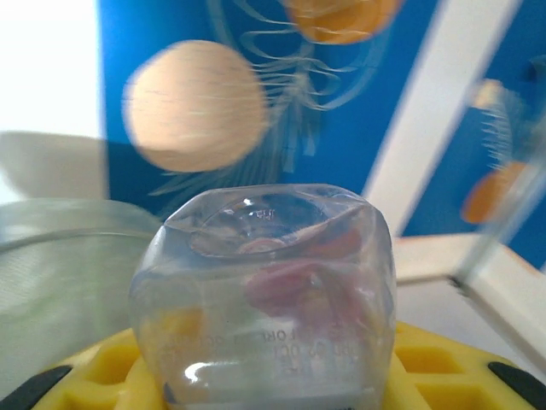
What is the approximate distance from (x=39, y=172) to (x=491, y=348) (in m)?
0.837

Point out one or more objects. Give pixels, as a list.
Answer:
- clear bottle (264, 281)

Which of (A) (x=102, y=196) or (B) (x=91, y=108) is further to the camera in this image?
(A) (x=102, y=196)

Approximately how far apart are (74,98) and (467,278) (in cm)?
90.8

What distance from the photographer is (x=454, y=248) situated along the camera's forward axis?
2.623ft

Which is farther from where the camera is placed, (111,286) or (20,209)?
(111,286)

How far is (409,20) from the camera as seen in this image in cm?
44.0

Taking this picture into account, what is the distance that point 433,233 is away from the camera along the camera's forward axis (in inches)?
28.91

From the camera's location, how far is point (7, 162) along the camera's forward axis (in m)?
0.379

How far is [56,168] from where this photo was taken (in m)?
0.401

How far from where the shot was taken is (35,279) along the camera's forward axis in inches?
11.87

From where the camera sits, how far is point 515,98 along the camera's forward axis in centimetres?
58.3

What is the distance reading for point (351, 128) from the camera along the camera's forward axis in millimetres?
506

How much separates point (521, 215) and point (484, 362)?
2.759 feet

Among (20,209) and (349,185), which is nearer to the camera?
(20,209)

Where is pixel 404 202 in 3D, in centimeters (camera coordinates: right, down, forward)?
(25.2, -0.5, 64.3)

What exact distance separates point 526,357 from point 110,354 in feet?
2.843

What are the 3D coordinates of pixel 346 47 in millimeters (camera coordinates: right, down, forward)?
(95, -203, 432)
